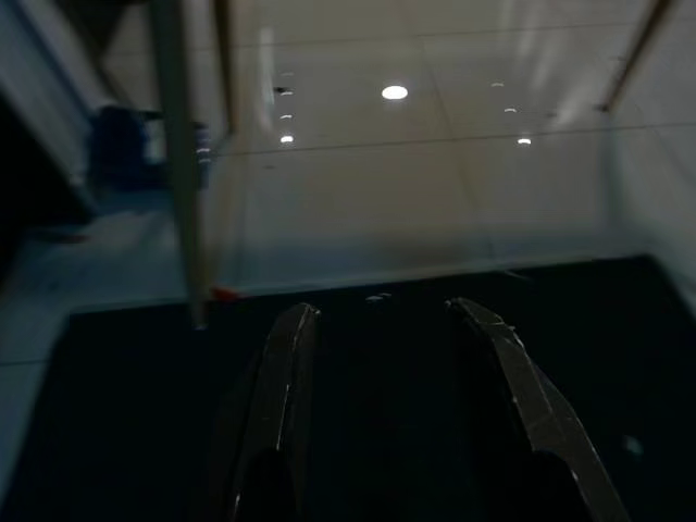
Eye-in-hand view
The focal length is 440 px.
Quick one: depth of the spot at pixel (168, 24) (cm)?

51.2 cm

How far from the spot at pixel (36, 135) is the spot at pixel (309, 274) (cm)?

62.3 cm

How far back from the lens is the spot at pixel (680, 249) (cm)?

100.7 cm

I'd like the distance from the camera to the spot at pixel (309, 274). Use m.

0.976 m

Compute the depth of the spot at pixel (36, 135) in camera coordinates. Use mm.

905 mm

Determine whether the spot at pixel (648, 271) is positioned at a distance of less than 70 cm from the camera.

no

